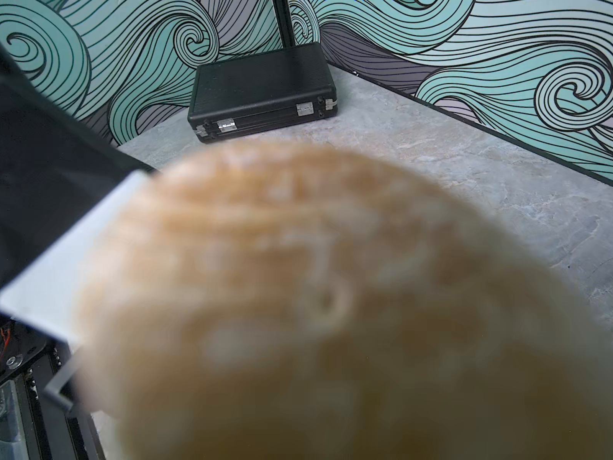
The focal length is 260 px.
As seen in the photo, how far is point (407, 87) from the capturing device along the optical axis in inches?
23.60

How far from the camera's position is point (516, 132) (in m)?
0.46

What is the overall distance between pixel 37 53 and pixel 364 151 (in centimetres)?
61.5

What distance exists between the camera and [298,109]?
1.789 feet

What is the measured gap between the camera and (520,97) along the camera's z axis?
42.9 cm

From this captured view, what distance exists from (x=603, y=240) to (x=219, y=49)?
0.87 metres

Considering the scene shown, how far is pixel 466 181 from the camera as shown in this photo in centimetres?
41.9

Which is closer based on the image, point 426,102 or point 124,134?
point 426,102

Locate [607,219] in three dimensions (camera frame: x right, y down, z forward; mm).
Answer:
(453, -14, 337)

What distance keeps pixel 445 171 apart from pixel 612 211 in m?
0.25

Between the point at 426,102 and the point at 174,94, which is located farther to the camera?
the point at 174,94

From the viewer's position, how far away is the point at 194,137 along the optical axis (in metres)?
0.61

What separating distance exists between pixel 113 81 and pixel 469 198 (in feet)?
2.46

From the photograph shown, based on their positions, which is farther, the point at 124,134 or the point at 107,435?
the point at 124,134

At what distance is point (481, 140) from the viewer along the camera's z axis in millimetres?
463

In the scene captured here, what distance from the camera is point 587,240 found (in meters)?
0.33

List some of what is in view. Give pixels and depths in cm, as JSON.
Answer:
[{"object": "marble floor", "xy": [405, 138], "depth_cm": 49.9}]

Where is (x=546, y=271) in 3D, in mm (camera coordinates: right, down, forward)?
(333, 54, 322)
